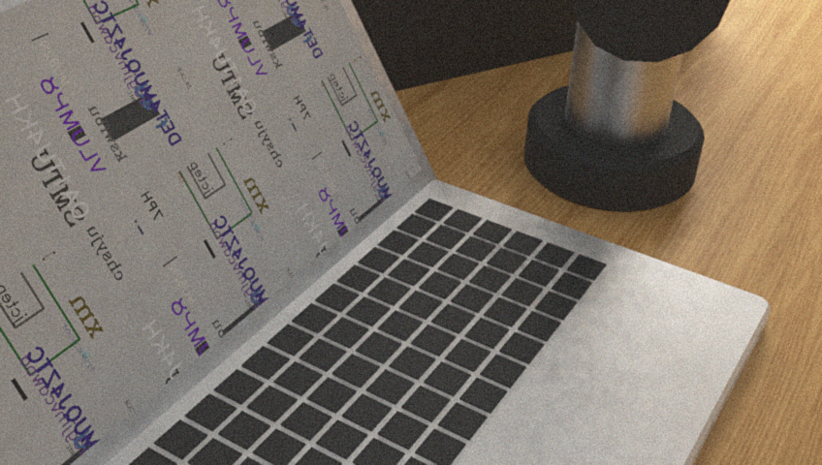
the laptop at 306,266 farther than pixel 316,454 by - 3.6 inches
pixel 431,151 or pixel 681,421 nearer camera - pixel 681,421
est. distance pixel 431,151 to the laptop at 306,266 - 6.5 inches
